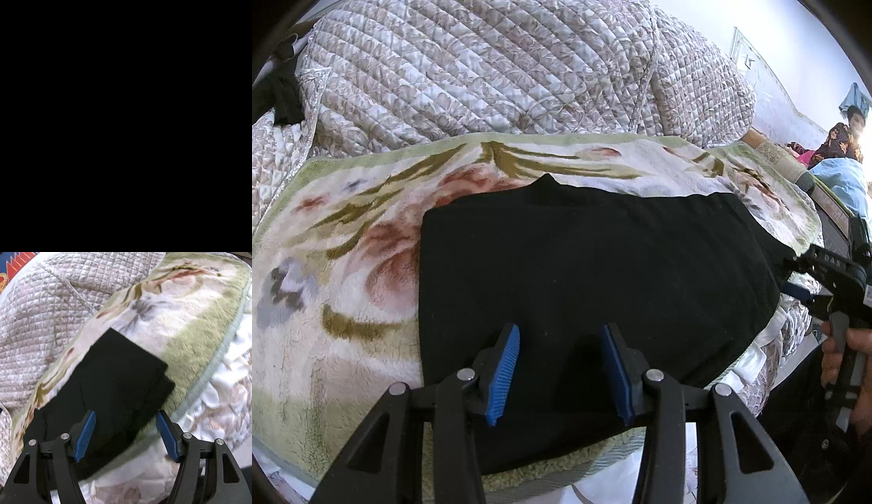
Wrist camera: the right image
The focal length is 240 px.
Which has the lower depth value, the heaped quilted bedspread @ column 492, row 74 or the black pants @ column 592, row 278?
the black pants

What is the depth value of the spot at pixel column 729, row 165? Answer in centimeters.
Roughly 45.0 centimeters.

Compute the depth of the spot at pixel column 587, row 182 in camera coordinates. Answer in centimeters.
29.3 centimeters from the camera.

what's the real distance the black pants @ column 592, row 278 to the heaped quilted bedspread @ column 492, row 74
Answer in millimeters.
Roughly 459 millimeters.

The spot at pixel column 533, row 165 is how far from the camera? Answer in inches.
That's 12.4 inches.

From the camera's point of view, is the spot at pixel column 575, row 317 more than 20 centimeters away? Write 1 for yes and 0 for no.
0

